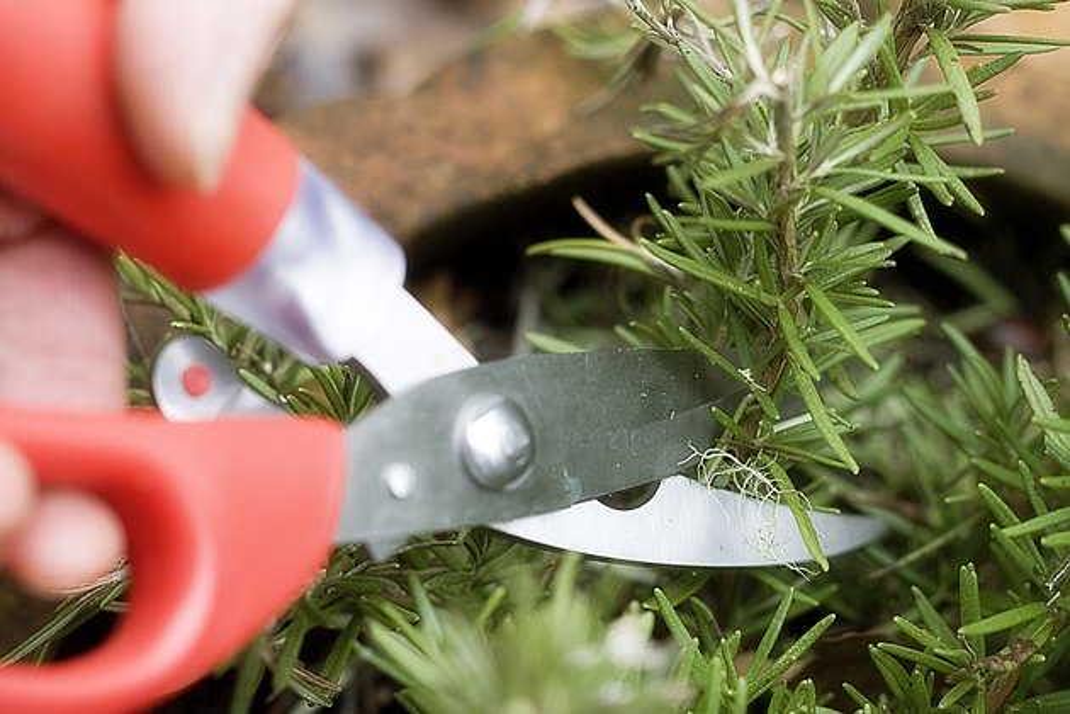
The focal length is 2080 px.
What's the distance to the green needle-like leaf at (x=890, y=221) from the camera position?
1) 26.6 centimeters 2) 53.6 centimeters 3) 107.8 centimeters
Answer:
1
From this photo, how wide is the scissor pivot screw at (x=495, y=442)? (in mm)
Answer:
12 millimeters
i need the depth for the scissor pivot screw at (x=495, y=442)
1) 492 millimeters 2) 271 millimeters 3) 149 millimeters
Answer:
2
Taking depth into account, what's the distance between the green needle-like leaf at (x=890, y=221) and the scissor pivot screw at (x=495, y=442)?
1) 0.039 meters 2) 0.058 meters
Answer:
2
